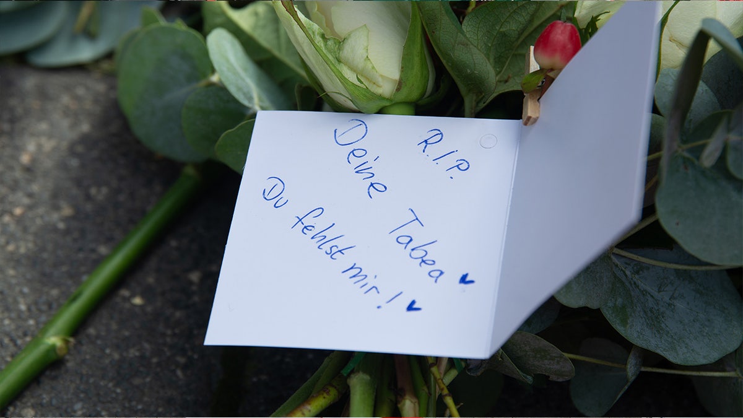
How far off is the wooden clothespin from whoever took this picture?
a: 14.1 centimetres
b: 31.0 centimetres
b: 31.0 centimetres
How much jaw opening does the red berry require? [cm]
1.2 centimetres
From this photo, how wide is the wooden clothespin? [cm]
0.5 centimetres
